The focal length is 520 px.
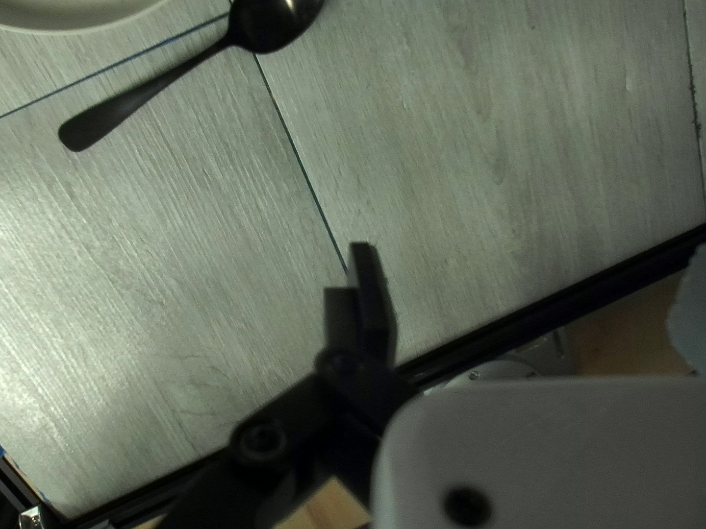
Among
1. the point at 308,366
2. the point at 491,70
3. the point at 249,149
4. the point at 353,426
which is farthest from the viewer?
the point at 308,366

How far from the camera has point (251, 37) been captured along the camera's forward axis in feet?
1.09

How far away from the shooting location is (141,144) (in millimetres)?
346

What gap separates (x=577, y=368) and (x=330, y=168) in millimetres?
308

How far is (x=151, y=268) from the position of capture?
378mm

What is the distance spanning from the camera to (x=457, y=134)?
1.316ft

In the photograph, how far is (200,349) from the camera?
41.1cm

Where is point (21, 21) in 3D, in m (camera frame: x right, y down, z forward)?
(-0.191, -0.140, 0.288)

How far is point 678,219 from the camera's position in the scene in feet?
1.58

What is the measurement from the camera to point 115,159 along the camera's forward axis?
0.34m

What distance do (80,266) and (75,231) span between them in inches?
1.04

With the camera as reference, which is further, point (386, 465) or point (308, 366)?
point (308, 366)

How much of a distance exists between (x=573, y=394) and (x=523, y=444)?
0.01 metres

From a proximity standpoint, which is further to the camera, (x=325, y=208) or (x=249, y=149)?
(x=325, y=208)

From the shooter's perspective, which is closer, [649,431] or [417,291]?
[649,431]

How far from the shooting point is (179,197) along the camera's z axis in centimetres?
36.5

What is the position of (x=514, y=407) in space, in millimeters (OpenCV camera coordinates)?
(24, 21, 81)

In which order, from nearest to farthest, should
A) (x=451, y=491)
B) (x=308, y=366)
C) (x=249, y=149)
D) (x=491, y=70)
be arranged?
(x=451, y=491) < (x=249, y=149) < (x=491, y=70) < (x=308, y=366)

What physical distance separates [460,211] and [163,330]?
0.25 m

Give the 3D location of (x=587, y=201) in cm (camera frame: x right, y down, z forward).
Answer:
(19.2, -5.2, 45.1)

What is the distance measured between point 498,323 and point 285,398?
1.292ft

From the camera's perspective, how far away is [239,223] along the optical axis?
38.3cm

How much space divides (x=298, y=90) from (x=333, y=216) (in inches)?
3.74
